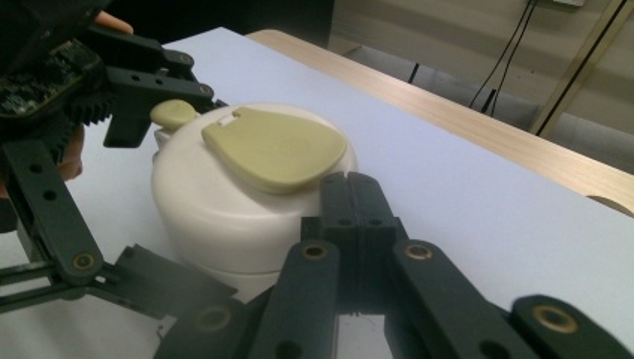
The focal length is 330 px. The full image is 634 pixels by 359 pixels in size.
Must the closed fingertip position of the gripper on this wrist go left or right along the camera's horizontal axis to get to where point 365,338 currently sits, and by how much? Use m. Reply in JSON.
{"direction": "right", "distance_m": 0.019}

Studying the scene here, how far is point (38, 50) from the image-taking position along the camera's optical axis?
0.321 ft

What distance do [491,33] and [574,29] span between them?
250mm

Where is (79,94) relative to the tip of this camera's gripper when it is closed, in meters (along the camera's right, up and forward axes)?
(-0.100, 0.039, 0.013)

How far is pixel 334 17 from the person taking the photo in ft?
5.18

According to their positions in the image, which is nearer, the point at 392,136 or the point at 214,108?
the point at 214,108

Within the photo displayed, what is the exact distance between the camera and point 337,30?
1612mm

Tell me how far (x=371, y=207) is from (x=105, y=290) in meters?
0.09

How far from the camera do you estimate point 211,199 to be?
0.342ft

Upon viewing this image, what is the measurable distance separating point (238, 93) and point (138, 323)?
266mm

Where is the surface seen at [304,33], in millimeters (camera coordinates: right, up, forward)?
(-43, 522, 1164)

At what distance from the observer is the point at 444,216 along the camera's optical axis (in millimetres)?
256

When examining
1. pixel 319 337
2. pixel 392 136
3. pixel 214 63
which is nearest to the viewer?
pixel 319 337

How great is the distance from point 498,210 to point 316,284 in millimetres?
253

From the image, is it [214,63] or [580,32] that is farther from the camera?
[580,32]

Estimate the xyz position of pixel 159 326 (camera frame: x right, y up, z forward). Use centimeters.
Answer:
(-9.0, -8.4, 18.4)

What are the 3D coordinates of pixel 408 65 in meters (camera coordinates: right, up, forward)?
(0.565, 0.696, 1.980)

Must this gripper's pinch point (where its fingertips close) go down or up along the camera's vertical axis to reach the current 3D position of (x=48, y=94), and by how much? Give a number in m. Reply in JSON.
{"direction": "up", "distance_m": 0.035}

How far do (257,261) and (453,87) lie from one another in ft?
6.31

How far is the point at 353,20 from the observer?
5.010ft

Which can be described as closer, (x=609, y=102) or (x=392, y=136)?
(x=392, y=136)

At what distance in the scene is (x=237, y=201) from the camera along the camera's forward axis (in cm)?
10.4

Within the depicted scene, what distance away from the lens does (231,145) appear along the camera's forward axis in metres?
0.11

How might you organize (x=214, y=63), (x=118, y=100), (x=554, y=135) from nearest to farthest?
(x=118, y=100)
(x=214, y=63)
(x=554, y=135)

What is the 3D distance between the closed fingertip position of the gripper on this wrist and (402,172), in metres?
0.19

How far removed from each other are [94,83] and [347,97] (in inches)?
11.30

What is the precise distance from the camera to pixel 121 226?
0.23 meters
